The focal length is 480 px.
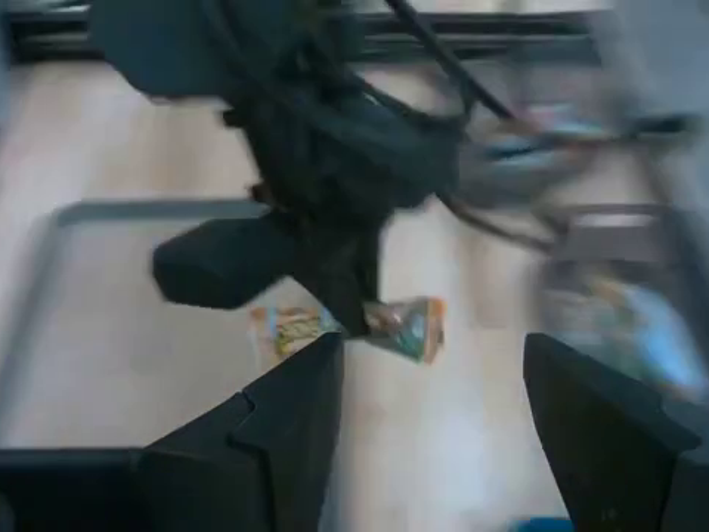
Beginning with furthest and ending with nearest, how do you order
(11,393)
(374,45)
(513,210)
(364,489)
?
(374,45)
(513,210)
(11,393)
(364,489)

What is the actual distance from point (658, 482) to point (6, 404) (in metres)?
0.484

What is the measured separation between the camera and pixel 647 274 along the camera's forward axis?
452 mm

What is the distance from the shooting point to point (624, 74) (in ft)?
1.881

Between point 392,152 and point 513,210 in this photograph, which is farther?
point 513,210

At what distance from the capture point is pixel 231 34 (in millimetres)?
156

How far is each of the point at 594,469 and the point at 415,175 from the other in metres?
0.159

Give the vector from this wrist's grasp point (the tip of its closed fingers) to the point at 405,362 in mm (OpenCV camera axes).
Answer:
(26, 65, 310)

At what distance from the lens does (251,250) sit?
0.717ft

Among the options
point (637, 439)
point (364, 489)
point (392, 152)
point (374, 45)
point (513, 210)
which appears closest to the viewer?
point (637, 439)

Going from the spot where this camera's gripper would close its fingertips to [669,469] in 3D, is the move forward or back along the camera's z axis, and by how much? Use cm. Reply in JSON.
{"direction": "back", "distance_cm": 5.1}

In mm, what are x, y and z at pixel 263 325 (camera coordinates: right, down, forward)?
(-80, 54, 436)

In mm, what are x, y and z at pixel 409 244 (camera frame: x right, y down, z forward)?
(56, -21, 478)

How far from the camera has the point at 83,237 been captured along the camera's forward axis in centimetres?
49.0

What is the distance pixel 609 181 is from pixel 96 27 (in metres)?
0.513

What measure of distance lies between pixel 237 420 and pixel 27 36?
71.6 cm

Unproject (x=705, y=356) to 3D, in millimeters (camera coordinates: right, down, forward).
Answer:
(315, 82, 405)

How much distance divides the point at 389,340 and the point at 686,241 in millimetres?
336

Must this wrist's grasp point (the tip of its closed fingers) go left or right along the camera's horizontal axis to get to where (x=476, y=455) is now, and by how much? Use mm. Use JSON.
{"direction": "right", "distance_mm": 80}

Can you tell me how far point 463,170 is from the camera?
504 mm

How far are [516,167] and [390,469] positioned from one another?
308 millimetres

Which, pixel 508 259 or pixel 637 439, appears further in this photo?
pixel 508 259

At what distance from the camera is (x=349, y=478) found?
0.373 m

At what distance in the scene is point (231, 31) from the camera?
0.156 metres

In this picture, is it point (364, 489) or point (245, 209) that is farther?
point (245, 209)

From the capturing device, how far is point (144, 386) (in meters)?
0.414

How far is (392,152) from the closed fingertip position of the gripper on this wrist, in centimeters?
12.7
